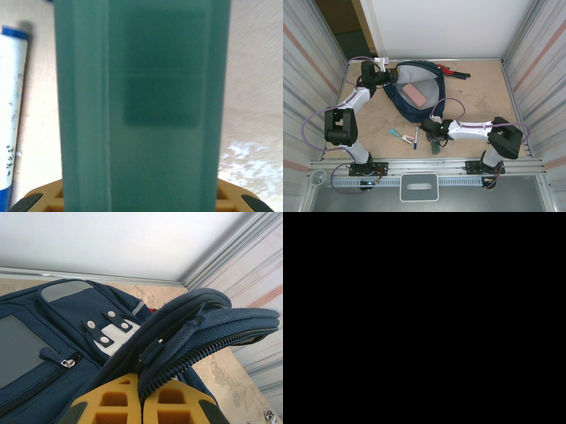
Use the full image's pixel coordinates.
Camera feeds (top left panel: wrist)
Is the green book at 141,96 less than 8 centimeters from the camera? yes
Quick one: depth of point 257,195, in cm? 10.5 centimeters
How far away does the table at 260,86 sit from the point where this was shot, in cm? 9.6 centimeters
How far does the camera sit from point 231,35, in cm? 9.4 centimeters
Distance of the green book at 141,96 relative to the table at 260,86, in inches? 3.1 inches
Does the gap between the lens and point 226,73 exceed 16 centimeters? no
